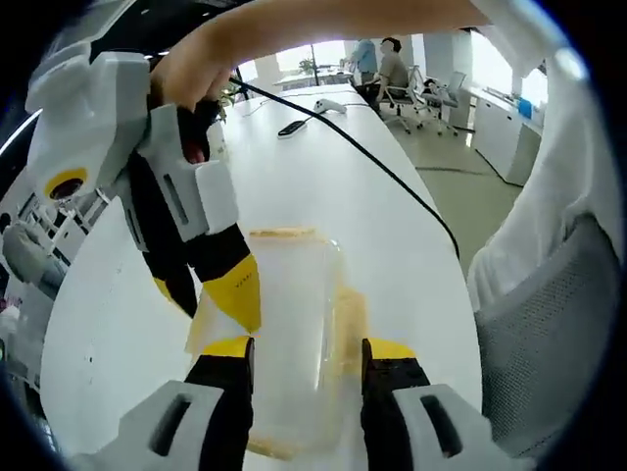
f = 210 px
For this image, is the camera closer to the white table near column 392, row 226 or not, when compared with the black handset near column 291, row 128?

yes

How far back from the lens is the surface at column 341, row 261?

238 mm

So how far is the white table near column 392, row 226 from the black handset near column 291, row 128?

460 mm

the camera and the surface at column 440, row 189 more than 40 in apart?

yes

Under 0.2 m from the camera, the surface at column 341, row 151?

no

